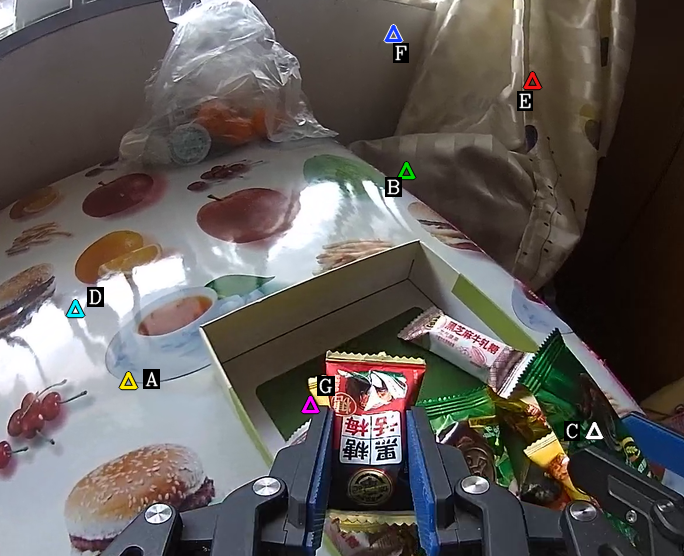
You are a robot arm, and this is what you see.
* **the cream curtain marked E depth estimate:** 43 centimeters
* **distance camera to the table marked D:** 21 centimeters
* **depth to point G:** 18 centimeters
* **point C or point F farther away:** Point F
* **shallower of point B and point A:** Point A
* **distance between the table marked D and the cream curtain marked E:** 61 centimeters
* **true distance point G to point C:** 14 centimeters
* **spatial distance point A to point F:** 63 centimeters
